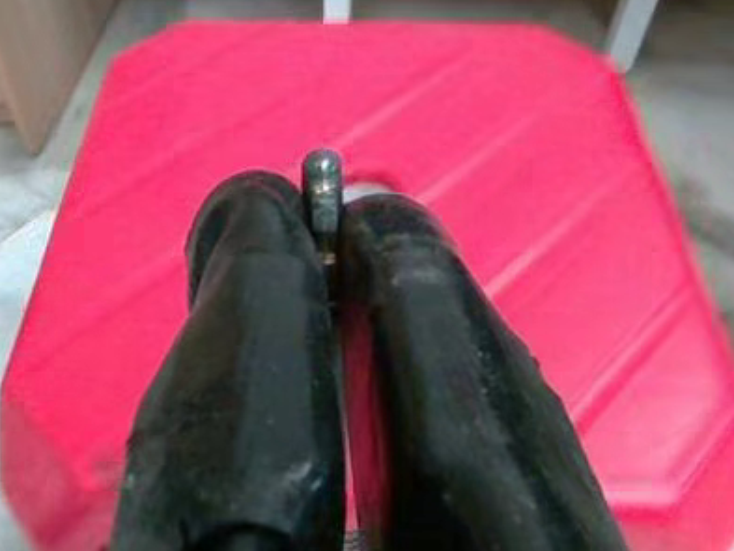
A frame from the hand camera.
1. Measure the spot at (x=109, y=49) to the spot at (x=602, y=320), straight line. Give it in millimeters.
1001 mm
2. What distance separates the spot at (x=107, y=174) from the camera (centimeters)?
31.3 cm
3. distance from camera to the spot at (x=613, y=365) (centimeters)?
26.4 cm
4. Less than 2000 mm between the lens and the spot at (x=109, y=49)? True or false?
true
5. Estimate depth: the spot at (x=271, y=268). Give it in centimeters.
6.7 cm
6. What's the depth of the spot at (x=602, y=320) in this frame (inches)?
10.8 in
